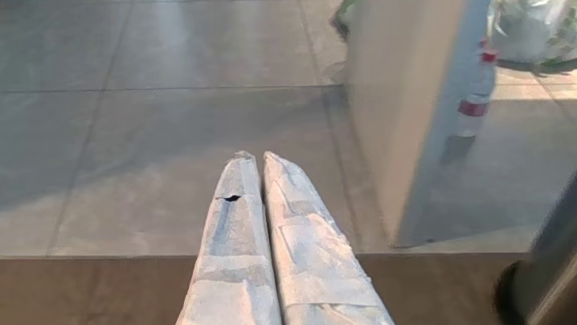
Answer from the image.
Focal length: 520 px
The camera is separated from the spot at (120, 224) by 1.03m.
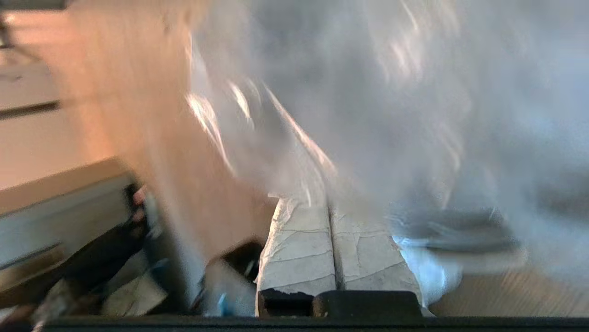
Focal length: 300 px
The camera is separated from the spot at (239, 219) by 0.90m.
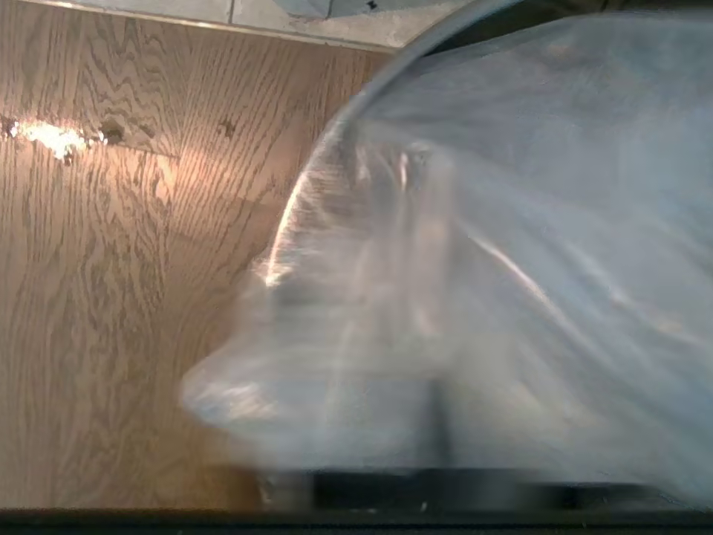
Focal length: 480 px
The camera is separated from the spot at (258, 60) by 0.47m.
